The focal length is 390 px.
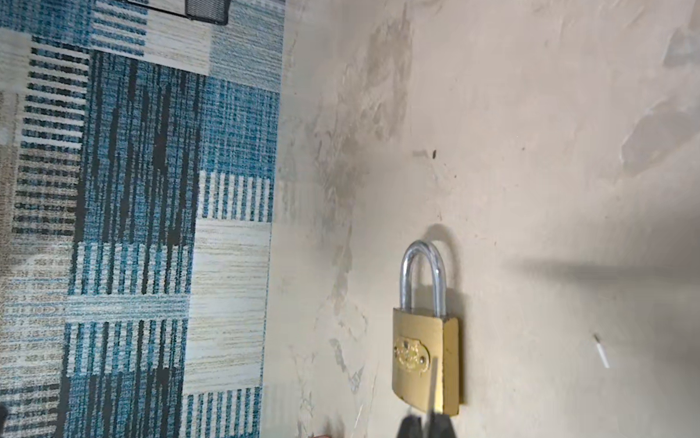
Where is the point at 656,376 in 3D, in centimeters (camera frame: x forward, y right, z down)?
(9.1, 8.2, 4.0)

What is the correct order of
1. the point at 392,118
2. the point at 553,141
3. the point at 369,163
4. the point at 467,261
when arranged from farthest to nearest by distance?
the point at 369,163 > the point at 392,118 > the point at 467,261 > the point at 553,141

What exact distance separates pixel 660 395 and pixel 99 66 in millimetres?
730

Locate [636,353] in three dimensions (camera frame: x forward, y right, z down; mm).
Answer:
(97, 80, 35)

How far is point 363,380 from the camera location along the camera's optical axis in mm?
273

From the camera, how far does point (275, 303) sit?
1.832ft

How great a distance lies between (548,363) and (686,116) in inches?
3.29

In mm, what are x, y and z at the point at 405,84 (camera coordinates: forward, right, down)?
(240, 36, -78)

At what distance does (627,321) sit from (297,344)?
1.236 ft

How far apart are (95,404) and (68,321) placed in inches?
4.53

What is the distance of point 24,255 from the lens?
1.972 feet

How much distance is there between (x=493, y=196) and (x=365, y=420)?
180 millimetres

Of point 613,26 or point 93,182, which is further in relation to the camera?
point 93,182

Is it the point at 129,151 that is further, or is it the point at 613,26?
the point at 129,151

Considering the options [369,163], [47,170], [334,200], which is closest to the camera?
[369,163]

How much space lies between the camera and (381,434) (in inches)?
9.52

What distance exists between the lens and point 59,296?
24.11 inches

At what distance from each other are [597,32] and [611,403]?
0.355 ft

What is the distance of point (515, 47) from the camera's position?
0.491ft

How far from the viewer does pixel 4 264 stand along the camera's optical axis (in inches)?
23.41

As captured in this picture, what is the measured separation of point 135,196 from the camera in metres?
0.641

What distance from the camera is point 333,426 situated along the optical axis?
323mm

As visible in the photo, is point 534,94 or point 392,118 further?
point 392,118
